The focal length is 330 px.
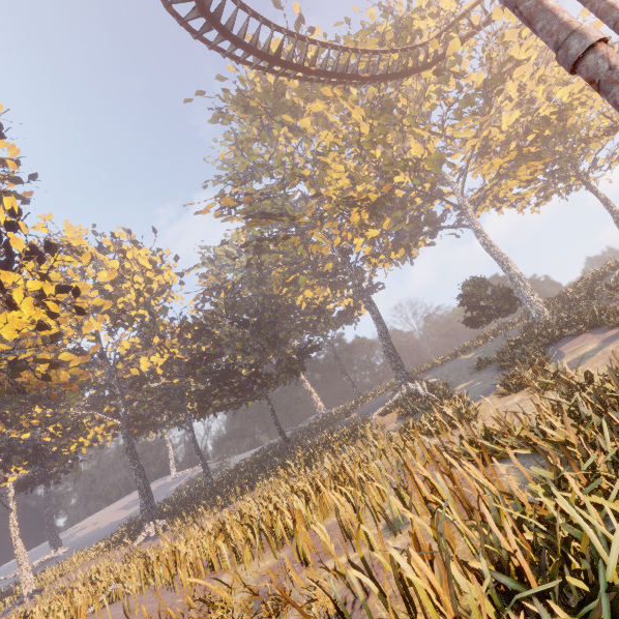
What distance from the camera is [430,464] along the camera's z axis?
36.6 feet

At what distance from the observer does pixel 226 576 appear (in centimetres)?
861

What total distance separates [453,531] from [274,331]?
33.8 m

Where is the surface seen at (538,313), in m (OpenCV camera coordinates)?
(18.02, 0.29, 26.49)

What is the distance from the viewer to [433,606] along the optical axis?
3.93 metres

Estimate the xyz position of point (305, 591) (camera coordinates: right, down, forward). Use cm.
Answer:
(-8, 545, 633)

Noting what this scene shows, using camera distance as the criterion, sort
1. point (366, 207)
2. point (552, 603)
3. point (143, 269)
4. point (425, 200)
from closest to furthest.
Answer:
point (552, 603)
point (366, 207)
point (425, 200)
point (143, 269)

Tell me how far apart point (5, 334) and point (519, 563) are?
22.0 metres

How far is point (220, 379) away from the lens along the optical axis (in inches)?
1192

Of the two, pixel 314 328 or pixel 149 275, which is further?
pixel 314 328

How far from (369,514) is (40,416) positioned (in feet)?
118

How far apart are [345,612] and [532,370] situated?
1531cm

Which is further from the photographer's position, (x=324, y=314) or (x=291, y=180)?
(x=324, y=314)

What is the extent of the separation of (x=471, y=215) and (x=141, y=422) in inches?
1624

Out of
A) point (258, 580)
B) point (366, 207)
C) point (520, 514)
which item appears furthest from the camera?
point (366, 207)

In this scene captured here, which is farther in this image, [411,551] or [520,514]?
[520,514]

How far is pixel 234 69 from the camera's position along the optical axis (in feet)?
125

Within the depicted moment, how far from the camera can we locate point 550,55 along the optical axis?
29.1m

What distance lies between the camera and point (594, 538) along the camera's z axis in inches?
123

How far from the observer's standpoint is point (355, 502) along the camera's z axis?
662 cm

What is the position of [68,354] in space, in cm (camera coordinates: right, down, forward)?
(-1567, 293, 2116)

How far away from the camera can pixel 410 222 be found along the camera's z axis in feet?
136

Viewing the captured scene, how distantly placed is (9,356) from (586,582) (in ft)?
73.9
